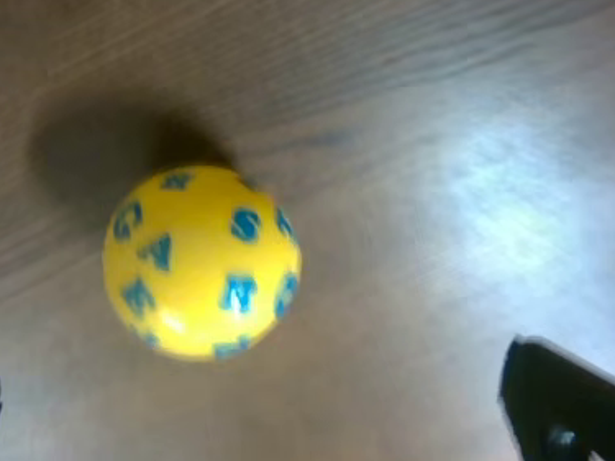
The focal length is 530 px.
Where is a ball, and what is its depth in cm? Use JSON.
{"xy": [200, 243], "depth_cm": 15.2}
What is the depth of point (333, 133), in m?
0.205
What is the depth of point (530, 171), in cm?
21.9
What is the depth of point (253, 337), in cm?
16.0
